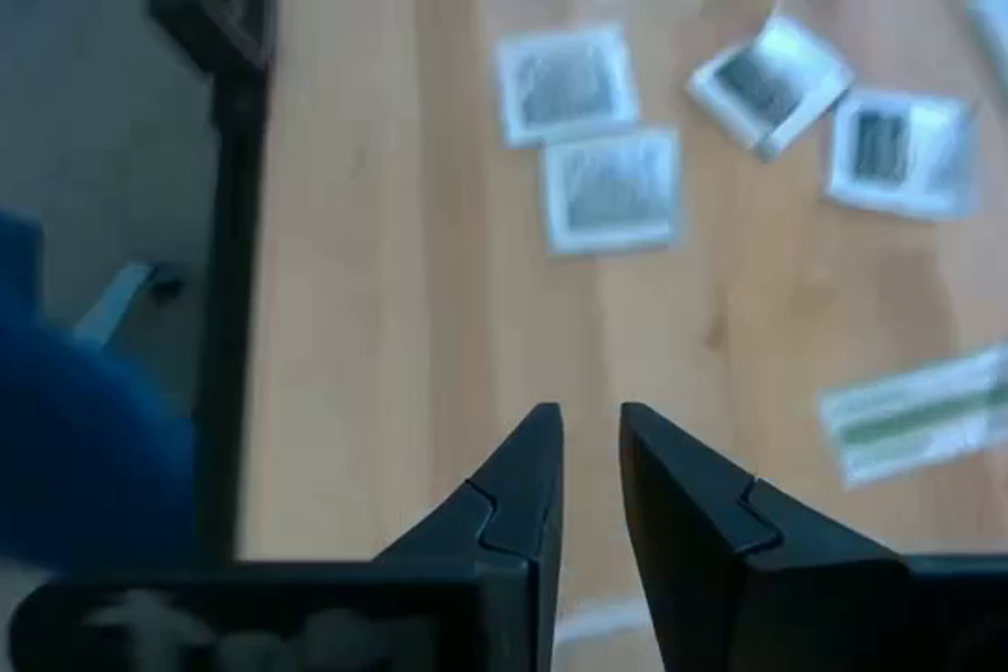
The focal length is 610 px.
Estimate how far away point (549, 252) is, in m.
0.245
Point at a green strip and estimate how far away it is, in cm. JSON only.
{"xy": [951, 411], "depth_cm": 22.3}
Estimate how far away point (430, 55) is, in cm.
27.2
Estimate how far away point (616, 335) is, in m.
0.235
